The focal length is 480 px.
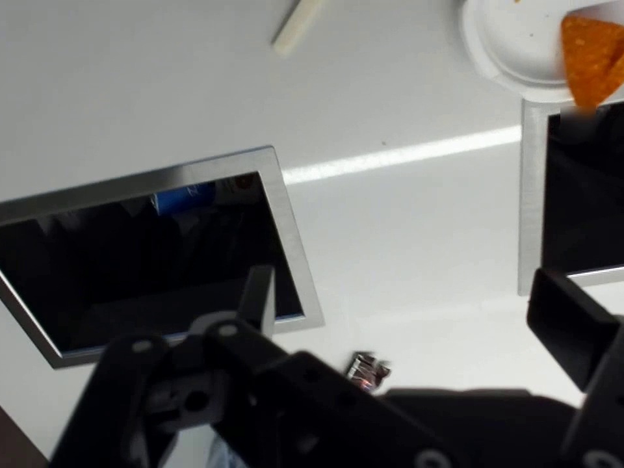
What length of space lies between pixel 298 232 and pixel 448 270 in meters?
0.137

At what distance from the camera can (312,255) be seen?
412 mm

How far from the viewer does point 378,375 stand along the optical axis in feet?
1.566

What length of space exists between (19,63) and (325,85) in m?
0.210

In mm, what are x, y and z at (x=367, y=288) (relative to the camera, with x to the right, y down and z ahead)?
(50, 49, 431)

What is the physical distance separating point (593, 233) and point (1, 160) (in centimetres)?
48.2

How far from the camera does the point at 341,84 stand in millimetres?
332

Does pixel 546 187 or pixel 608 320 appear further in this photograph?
pixel 546 187

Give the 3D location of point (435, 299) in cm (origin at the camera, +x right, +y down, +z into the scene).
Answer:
(11.3, 6.0, 43.7)

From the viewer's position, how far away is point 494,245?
0.403 meters

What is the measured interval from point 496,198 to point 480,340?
0.522 feet

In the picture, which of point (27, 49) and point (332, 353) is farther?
point (332, 353)

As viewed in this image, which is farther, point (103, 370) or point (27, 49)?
point (27, 49)

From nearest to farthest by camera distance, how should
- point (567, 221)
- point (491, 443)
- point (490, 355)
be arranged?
point (491, 443) → point (567, 221) → point (490, 355)

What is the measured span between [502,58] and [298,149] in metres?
0.152

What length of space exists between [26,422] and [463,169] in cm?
54.6

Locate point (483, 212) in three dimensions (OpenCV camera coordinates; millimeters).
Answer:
(139, -18, 386)

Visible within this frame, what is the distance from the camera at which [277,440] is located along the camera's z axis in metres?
0.098

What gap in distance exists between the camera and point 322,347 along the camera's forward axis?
47.4 cm

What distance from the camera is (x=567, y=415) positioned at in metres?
0.090

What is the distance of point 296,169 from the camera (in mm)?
367

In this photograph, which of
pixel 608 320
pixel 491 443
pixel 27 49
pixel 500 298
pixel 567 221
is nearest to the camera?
pixel 491 443

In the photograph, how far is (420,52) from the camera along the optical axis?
31.9 centimetres
